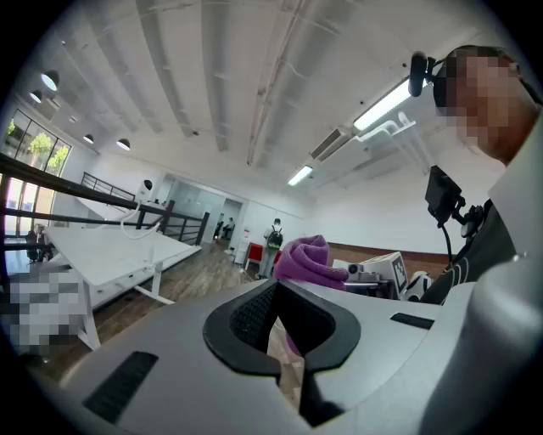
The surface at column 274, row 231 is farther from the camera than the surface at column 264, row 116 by 1.7 m.
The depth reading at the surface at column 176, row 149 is 4.2 m.
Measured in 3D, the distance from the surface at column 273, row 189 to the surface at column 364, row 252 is 3.9 m.
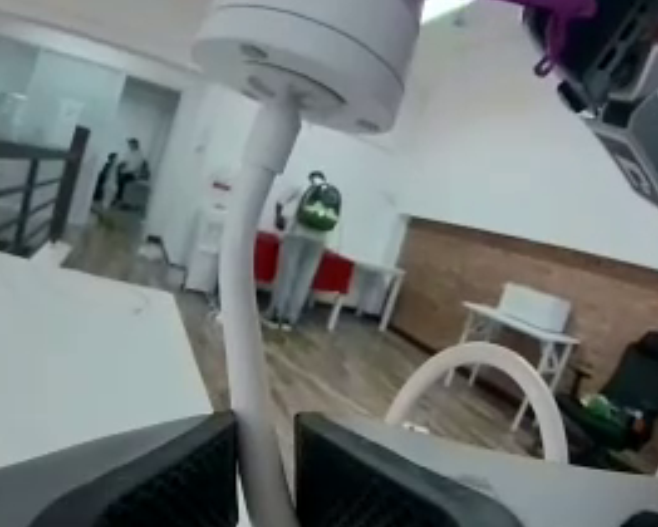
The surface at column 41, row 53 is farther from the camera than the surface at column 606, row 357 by 1.3 m.
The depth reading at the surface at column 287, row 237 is 3.8 m.
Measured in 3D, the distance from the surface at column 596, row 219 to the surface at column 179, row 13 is 4.6 m.
